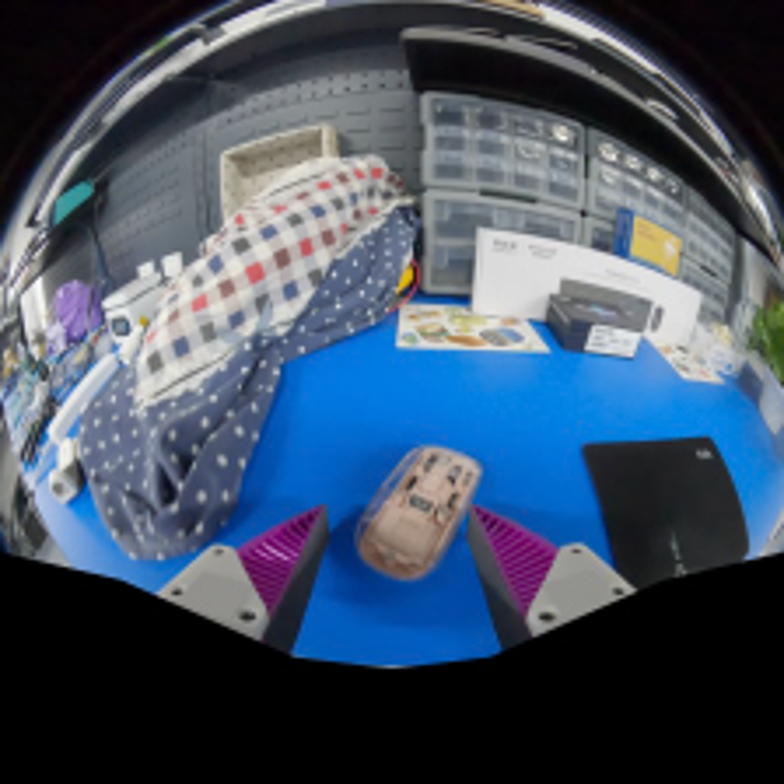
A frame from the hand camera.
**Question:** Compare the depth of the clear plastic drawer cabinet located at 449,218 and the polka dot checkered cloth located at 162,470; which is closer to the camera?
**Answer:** the polka dot checkered cloth

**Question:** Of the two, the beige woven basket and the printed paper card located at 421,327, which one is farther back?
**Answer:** the beige woven basket

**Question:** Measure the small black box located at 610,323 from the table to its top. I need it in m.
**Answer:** approximately 0.061 metres

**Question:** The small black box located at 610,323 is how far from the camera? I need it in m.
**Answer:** approximately 0.364 metres

